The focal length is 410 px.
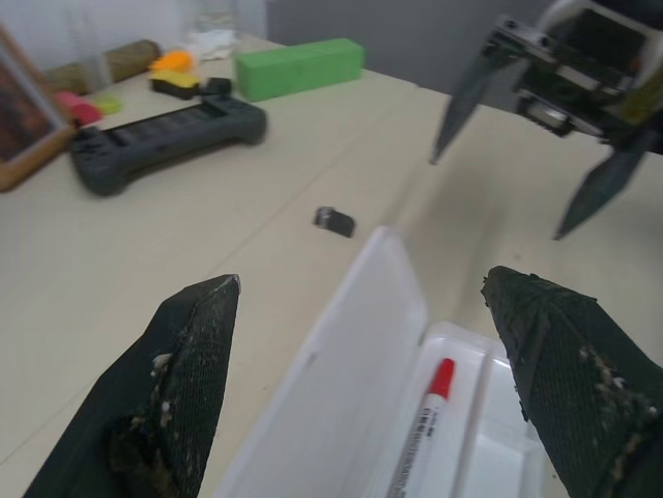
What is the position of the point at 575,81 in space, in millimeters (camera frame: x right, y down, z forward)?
(120, -84, 200)

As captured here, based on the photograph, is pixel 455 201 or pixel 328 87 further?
pixel 328 87

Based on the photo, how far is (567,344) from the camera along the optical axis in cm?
7.0

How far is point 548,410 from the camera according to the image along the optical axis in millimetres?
76

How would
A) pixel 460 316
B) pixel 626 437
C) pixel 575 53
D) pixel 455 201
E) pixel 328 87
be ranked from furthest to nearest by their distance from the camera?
pixel 328 87 → pixel 455 201 → pixel 460 316 → pixel 575 53 → pixel 626 437

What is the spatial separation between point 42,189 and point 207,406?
1.478 ft

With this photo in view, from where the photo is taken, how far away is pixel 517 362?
87 mm

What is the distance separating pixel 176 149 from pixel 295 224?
176 mm

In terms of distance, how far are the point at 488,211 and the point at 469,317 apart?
14.8 centimetres

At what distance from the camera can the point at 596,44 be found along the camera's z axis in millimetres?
186

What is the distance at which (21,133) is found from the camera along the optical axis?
44.7 centimetres

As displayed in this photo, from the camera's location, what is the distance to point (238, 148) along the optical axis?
0.500m

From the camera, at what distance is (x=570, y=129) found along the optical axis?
0.218 m

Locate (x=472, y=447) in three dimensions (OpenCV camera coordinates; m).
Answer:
(0.089, 0.124, 0.256)

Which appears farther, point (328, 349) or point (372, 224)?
point (372, 224)

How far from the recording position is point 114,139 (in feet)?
1.516

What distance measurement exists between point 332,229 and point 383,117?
258mm

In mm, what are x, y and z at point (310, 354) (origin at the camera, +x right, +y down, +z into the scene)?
(-10, 49, 196)

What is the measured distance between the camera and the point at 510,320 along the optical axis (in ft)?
0.294

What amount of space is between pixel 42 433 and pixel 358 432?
0.651ft

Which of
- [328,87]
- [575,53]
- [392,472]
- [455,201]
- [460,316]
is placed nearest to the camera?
[575,53]

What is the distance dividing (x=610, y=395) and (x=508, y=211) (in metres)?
0.405

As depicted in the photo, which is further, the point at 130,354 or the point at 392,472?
the point at 392,472
